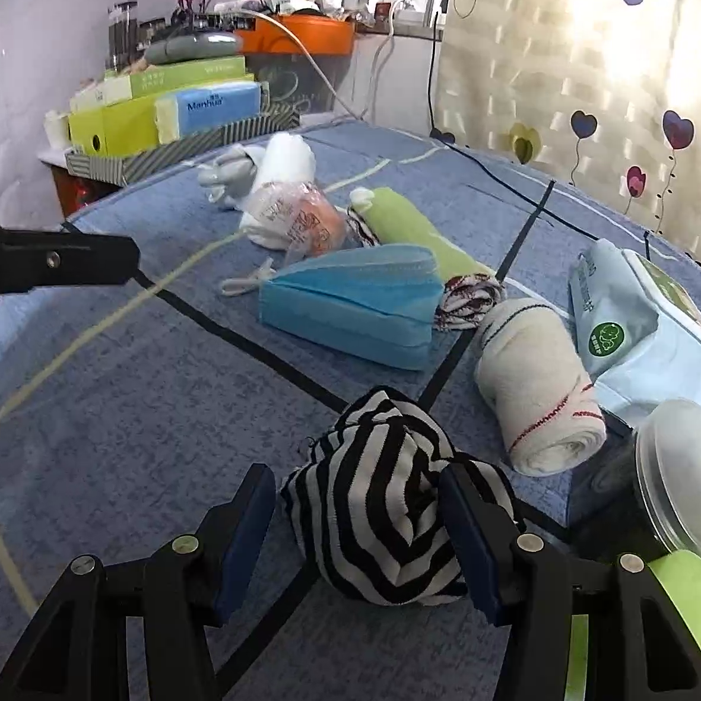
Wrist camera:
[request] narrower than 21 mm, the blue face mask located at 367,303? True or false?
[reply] false
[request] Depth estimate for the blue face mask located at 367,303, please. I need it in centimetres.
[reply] 14.5 cm
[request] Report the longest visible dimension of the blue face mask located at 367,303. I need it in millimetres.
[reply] 71 mm
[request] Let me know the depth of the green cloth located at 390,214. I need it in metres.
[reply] 0.188 m
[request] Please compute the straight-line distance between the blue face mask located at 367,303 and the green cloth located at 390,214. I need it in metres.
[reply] 0.076 m
